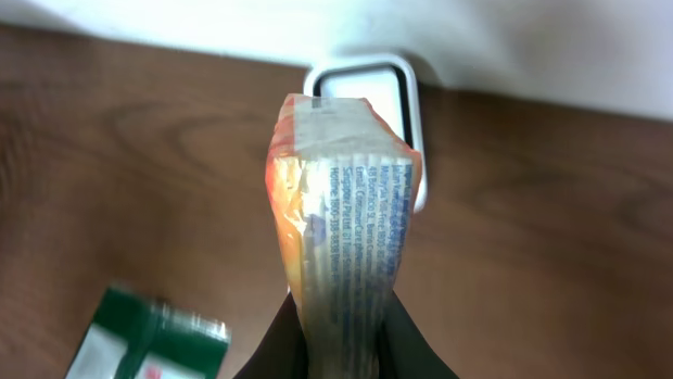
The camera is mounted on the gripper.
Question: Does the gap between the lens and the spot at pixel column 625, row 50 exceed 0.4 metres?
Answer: No

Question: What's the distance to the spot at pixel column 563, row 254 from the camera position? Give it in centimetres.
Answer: Approximately 30.8 centimetres.

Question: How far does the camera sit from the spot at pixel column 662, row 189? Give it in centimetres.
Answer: 31.0 centimetres from the camera.

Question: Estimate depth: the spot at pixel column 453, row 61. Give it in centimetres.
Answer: Close to 31.8 centimetres.

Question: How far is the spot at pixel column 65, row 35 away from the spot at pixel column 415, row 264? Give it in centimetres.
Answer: Around 50.1 centimetres.

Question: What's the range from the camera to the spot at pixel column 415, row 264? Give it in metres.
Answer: I'd say 0.321 metres.

